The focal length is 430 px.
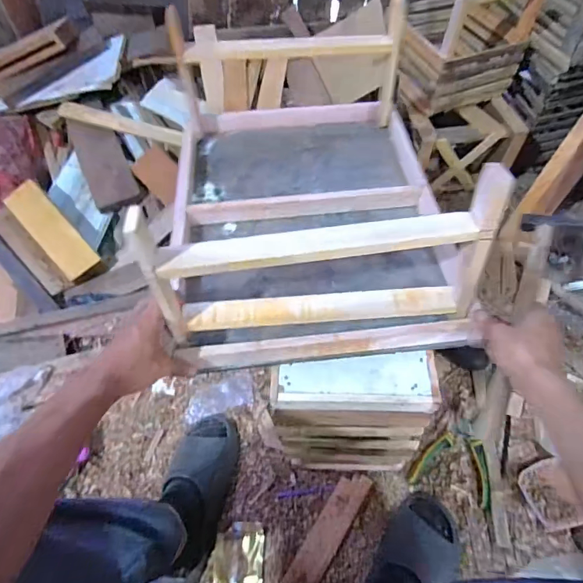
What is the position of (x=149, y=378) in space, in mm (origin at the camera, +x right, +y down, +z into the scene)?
(-144, 88, 444)

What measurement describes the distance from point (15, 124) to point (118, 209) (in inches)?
12.78

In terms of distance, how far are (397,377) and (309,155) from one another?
42.5cm

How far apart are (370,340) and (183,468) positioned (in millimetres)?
410

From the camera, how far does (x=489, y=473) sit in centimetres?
72.0

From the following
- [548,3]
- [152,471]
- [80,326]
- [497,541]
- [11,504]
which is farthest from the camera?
[548,3]

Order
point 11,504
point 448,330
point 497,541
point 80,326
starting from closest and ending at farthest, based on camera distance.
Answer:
point 11,504 → point 448,330 → point 497,541 → point 80,326

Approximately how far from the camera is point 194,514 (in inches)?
27.24

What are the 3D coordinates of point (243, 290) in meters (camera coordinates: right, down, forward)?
(-0.065, -0.002, 0.588)

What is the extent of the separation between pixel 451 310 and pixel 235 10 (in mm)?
1190

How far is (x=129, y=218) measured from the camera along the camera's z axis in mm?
1039

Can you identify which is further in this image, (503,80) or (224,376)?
(503,80)

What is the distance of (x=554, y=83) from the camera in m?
0.95

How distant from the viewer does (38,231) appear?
3.191 feet

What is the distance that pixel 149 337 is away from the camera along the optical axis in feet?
1.48

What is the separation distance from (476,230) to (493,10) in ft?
2.86

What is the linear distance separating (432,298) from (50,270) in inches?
33.16

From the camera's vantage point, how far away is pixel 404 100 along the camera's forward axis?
1.00 meters

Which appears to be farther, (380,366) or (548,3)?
(548,3)

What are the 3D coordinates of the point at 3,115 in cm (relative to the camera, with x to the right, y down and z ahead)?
(-70.2, -43.0, 105.3)

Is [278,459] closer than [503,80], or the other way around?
[278,459]

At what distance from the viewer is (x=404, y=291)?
0.51m

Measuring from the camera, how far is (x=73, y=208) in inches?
40.24
